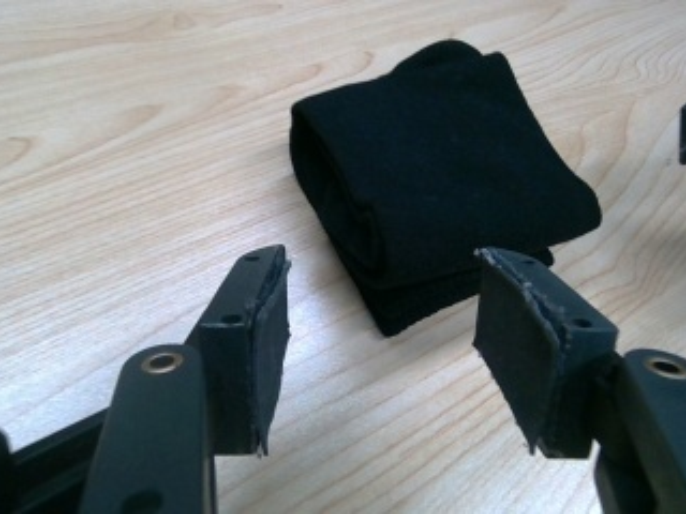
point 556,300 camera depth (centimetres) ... 7.8
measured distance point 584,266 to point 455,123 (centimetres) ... 8.1
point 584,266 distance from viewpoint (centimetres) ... 18.8
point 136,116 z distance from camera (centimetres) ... 19.1
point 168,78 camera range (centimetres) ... 20.9
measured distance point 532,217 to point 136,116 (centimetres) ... 15.9
